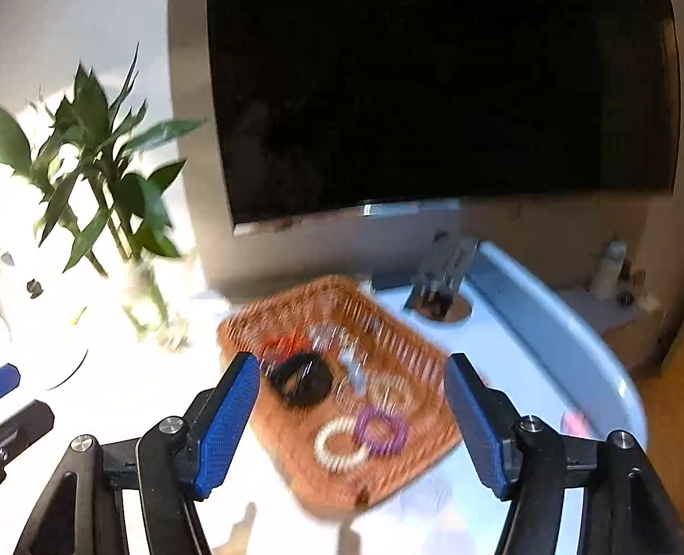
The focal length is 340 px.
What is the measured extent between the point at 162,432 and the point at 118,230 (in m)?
0.45

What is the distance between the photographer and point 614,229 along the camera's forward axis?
0.62 meters

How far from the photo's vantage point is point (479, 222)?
1.875ft

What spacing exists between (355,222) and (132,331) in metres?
0.43

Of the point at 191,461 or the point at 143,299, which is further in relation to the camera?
the point at 143,299

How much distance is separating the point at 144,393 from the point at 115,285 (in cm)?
15.2

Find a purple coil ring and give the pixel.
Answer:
(383,433)

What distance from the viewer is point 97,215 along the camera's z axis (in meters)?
0.31

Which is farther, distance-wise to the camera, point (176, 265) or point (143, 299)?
point (176, 265)

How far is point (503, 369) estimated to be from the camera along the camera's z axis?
38.5 centimetres

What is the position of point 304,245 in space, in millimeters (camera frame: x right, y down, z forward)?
(-61, -52, 550)

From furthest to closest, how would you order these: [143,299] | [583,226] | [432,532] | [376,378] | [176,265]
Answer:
1. [583,226]
2. [176,265]
3. [143,299]
4. [376,378]
5. [432,532]

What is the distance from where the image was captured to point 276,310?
1.455 feet

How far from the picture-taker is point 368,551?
8.47 inches

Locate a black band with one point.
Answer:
[301,378]

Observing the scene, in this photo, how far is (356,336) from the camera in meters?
0.44

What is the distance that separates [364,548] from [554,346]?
314mm

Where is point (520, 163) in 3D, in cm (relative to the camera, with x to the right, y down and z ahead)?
(25.8, -16.6, 42.0)

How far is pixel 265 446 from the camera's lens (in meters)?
0.32
